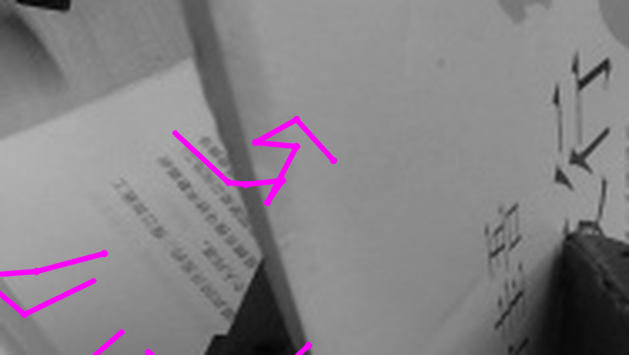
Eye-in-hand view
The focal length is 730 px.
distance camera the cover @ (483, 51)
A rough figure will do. 8 centimeters
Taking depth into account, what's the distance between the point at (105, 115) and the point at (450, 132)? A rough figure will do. 16 centimeters
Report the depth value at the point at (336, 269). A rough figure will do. 7 centimeters
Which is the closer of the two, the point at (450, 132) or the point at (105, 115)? The point at (450, 132)
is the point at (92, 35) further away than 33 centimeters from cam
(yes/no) No
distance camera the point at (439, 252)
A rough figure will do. 8 centimeters
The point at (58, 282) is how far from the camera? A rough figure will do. 19 centimeters
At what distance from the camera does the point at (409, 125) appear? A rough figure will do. 7 centimeters
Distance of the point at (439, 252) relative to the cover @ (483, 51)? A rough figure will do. 2 centimeters
